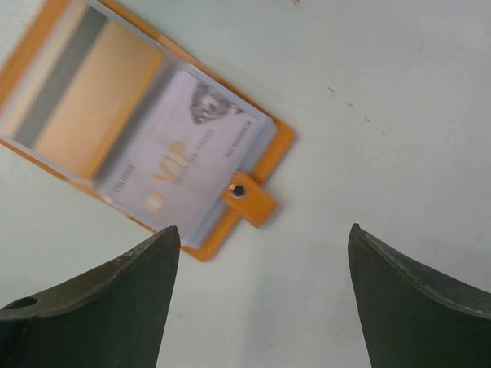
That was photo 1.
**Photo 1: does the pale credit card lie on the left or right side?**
left

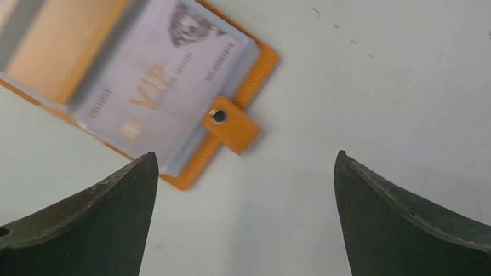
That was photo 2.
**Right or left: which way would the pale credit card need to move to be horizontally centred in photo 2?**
right

